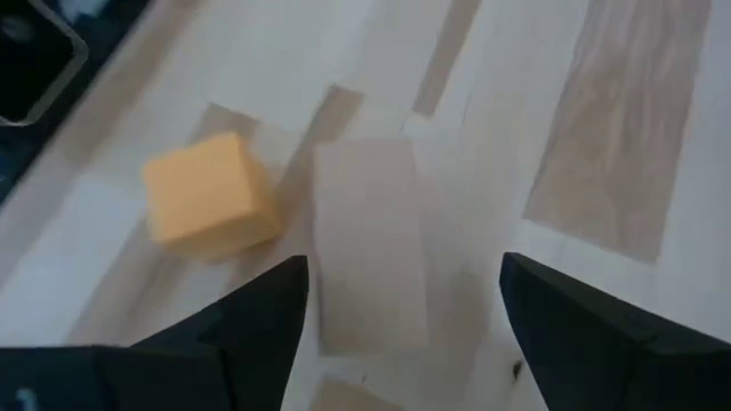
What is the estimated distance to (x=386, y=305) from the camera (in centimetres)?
10.2

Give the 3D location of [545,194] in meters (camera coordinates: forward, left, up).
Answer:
(0.136, -0.067, 0.005)

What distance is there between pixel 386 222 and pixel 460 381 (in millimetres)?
58

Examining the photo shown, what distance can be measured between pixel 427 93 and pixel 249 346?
122mm

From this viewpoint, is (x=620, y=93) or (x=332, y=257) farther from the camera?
(x=620, y=93)

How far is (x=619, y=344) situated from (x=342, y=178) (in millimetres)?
78

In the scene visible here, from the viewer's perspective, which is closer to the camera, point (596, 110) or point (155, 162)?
point (155, 162)

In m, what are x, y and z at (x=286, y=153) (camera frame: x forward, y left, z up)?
(0.147, 0.032, 0.022)

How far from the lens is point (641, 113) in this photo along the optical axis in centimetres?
14.4

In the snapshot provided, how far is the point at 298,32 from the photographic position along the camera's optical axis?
0.166m

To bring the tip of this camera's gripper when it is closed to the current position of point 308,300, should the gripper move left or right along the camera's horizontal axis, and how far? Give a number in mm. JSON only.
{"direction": "left", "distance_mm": 30}

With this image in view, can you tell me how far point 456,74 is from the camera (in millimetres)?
154

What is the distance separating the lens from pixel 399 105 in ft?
0.496

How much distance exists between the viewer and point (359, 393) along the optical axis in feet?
0.389

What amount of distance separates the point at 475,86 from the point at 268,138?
0.088m

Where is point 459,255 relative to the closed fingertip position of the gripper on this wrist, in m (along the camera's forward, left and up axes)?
(0.022, -0.023, 0.002)

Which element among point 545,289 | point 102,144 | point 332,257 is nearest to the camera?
point 545,289

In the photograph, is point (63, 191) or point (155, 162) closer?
point (155, 162)

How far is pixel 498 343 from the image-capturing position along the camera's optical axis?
12.1cm

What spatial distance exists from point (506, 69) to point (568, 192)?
2.28 inches

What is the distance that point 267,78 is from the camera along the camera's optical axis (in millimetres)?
159

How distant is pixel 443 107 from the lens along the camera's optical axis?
150mm

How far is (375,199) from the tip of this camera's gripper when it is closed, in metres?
0.022

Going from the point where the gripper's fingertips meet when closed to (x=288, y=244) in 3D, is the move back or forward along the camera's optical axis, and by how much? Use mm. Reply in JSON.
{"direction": "forward", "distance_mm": 26}

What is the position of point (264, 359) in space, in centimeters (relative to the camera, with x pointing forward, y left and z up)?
(7.4, 2.0, -3.1)

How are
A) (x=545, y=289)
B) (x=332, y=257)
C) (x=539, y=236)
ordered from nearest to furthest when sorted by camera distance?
(x=545, y=289) < (x=332, y=257) < (x=539, y=236)

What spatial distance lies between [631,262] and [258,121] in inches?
5.89
